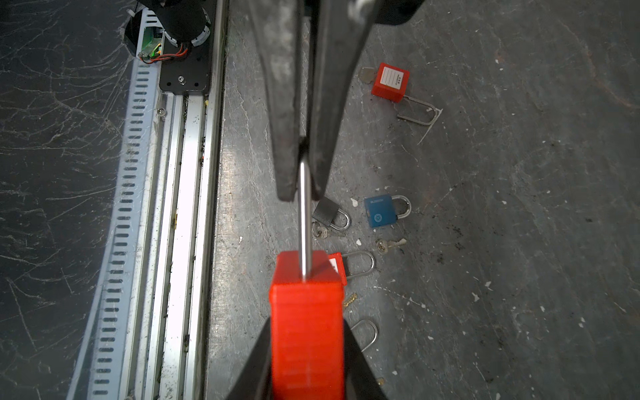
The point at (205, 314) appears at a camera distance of 29.9 centimeters.
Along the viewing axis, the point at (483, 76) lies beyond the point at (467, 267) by 5.0 centimeters.
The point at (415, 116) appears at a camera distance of 34.2 centimeters.
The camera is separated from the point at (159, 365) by 28.3 centimeters.
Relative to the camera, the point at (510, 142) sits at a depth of 33.8 centimeters.
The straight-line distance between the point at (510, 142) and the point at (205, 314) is 49.6 centimeters.
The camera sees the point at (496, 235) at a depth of 31.5 centimeters.
